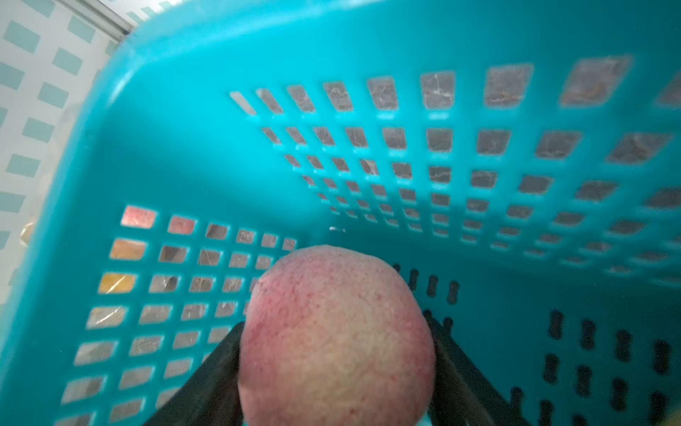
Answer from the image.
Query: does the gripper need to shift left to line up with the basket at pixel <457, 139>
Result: No.
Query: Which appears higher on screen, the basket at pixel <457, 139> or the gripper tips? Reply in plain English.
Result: The basket at pixel <457, 139> is higher in the picture.
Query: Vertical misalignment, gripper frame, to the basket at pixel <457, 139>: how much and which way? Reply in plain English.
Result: Roughly 2.9 inches up.
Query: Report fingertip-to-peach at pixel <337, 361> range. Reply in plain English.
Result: Close to 1.1 inches.
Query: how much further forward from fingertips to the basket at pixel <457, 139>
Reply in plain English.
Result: Estimated 0.4 inches.
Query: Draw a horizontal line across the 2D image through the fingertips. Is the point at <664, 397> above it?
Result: No.
